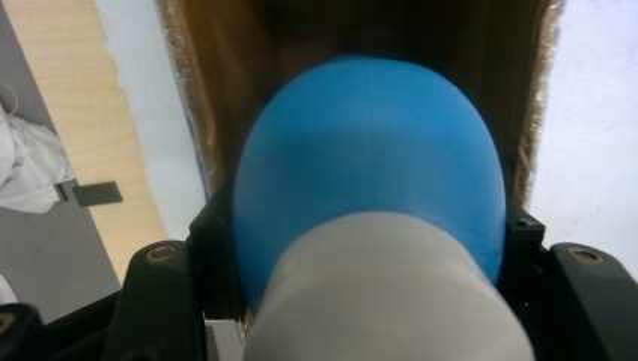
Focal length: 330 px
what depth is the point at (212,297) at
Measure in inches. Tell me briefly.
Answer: The point at (212,297) lies at roughly 3.2 inches from the camera.
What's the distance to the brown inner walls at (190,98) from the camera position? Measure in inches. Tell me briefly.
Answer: Looking through the camera, the brown inner walls at (190,98) is about 3.6 inches away.
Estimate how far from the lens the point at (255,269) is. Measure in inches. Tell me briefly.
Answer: The depth of the point at (255,269) is 3.0 inches.
